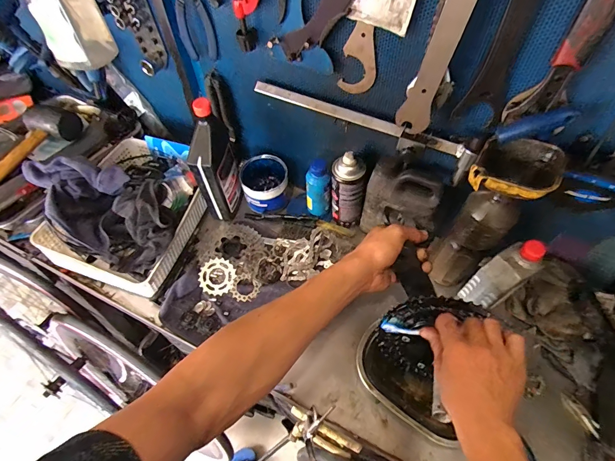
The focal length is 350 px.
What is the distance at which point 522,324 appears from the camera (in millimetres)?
643

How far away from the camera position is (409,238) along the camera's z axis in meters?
0.478

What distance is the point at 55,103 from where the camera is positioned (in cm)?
89.9

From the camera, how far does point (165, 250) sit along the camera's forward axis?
2.129ft

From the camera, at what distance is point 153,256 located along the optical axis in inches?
25.10

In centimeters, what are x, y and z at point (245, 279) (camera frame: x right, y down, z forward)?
(-12.2, 9.6, 69.2)

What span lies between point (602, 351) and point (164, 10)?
930 millimetres

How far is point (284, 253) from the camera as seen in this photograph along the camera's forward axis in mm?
713

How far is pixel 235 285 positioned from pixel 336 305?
320 millimetres

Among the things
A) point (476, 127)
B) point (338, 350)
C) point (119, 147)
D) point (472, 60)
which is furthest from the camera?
point (119, 147)

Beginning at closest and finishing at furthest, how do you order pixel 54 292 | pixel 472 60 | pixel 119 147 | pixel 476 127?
pixel 472 60, pixel 476 127, pixel 119 147, pixel 54 292

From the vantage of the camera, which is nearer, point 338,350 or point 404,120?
point 404,120

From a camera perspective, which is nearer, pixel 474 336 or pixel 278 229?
pixel 474 336

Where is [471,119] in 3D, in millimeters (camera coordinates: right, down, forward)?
(239, -162, 511)

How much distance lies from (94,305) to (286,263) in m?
0.757

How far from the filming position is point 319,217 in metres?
0.757

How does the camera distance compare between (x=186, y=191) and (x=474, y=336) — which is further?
(x=186, y=191)

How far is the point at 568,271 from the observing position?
638mm

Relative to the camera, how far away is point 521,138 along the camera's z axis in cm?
45.9

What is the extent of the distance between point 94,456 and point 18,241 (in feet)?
2.315

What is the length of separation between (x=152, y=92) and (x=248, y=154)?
0.854 ft

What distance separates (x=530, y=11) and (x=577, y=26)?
2.07 inches

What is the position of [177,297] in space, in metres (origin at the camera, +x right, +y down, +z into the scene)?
(-0.249, 0.129, 0.670)
